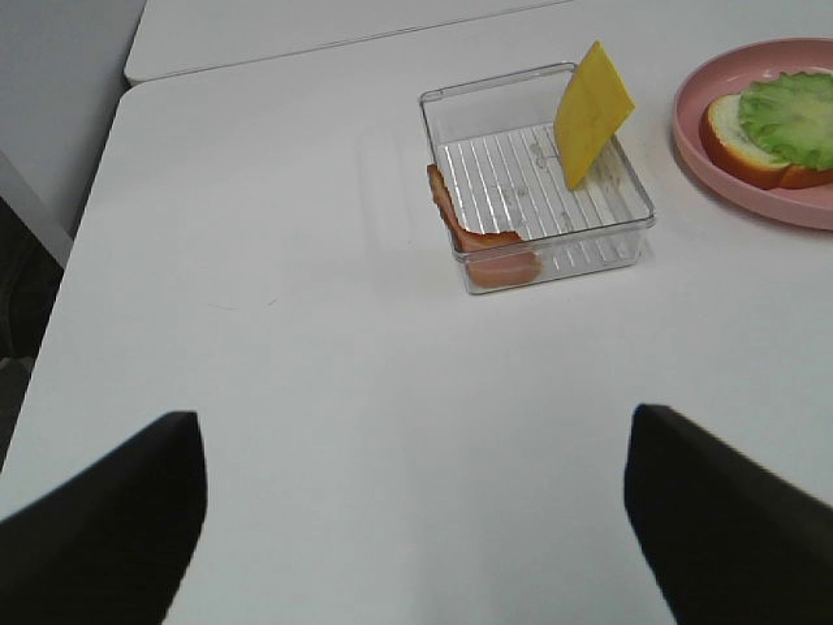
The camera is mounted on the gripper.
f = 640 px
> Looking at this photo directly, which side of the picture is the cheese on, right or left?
Right.
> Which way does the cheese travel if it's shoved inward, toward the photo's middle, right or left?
Left.
